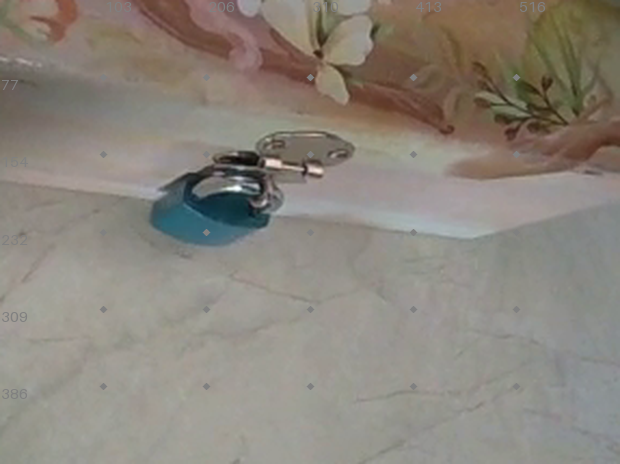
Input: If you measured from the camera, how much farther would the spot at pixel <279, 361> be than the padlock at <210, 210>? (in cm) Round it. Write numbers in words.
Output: five centimetres
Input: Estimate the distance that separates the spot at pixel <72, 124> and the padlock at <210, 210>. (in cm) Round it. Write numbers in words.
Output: four centimetres
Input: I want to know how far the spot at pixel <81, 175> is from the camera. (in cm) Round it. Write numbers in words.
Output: twenty-two centimetres
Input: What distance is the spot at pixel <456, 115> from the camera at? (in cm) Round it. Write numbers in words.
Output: nineteen centimetres
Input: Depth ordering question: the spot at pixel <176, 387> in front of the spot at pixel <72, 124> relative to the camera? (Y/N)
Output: N
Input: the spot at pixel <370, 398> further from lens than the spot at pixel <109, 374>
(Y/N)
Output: Y
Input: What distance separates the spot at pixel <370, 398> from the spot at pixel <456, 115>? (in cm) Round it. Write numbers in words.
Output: eleven centimetres
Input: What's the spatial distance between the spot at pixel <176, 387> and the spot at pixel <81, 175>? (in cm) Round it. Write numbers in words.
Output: seven centimetres
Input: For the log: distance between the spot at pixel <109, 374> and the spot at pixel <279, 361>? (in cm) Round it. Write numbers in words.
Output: five centimetres
